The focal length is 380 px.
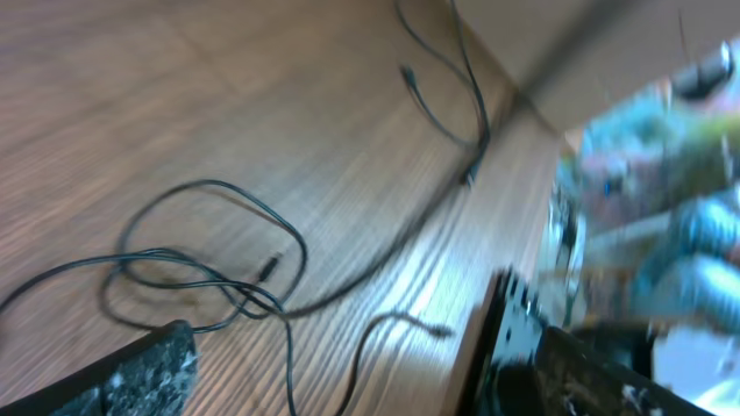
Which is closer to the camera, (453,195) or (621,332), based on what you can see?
(621,332)

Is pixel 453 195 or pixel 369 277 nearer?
pixel 369 277

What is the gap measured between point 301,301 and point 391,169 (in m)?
0.190

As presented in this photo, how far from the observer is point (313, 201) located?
0.359m

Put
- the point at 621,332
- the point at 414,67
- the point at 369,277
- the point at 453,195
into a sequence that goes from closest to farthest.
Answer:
1. the point at 621,332
2. the point at 369,277
3. the point at 453,195
4. the point at 414,67

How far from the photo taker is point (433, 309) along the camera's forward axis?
395mm

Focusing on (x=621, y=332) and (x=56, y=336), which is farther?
(x=621, y=332)

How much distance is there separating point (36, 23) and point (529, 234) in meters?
0.582

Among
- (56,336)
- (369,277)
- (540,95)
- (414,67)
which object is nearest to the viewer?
(56,336)

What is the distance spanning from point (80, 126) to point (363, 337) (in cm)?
27.6

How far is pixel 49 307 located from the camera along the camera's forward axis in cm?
22.5

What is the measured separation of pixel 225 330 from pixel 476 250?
0.310 meters

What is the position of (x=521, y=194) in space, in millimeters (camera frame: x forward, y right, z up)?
(579, 233, 21)

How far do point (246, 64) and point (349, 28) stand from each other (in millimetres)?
175

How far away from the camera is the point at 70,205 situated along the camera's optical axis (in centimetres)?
24.9

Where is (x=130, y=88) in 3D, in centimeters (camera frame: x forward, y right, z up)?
(30.1, -19.2, 9.6)

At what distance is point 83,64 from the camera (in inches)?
11.27

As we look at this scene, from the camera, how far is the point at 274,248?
1.048ft

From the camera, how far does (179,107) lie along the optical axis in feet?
1.042

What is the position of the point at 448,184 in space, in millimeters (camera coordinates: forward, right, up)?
(485, 101, 31)

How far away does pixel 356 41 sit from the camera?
0.486 m

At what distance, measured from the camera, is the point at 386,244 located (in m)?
0.390

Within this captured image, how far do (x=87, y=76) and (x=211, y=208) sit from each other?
0.443ft
